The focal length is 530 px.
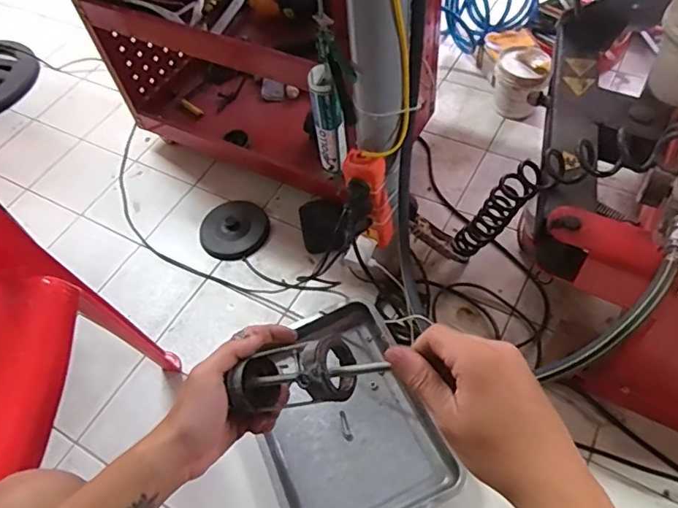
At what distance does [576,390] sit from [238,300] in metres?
0.692

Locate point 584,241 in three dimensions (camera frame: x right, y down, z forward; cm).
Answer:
(32.6, -1.6, 70.7)

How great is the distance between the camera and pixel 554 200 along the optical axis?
764 millimetres

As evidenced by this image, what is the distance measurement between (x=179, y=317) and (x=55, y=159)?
0.777 m

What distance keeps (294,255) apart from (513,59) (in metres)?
0.747

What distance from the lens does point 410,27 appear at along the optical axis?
2.167 ft

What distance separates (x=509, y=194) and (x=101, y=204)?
3.608ft

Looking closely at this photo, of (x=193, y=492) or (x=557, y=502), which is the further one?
(x=193, y=492)

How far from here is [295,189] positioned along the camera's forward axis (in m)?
1.339

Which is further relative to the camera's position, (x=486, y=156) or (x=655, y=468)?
(x=486, y=156)

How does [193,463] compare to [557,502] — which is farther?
[193,463]

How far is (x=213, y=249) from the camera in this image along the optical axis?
4.081 ft

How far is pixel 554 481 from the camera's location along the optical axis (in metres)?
0.301

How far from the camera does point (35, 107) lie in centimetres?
178.3

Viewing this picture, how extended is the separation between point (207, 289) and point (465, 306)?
1.875 ft

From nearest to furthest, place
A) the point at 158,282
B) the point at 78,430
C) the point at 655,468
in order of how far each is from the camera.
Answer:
the point at 655,468
the point at 78,430
the point at 158,282

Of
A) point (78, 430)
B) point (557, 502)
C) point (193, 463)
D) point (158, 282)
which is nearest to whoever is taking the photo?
point (557, 502)

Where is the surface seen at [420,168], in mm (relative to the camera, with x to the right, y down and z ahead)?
(200, -211, 1309)

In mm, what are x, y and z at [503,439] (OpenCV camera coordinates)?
(95, 108, 310)

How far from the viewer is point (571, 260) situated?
766 mm

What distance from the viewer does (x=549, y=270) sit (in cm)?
78.2

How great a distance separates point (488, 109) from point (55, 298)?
3.921 feet

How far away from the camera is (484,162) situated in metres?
1.327
